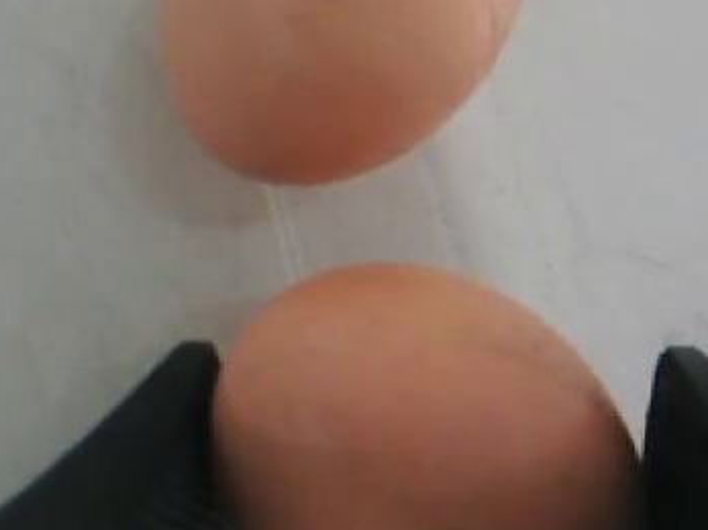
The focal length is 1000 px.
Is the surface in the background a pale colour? Yes, the background surface is pale.
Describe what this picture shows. A close, slightly blurry view of two brown eggs on a pale whitish-grey surface, with the lower one between two dark gripper fingers.
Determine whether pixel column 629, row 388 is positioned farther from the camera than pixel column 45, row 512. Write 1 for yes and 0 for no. 1
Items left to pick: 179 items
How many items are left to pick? 179 items
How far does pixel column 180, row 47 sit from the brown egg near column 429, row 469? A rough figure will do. roughly 53 mm
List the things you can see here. Two brown eggs, two dark gripper fingers, a pale surface
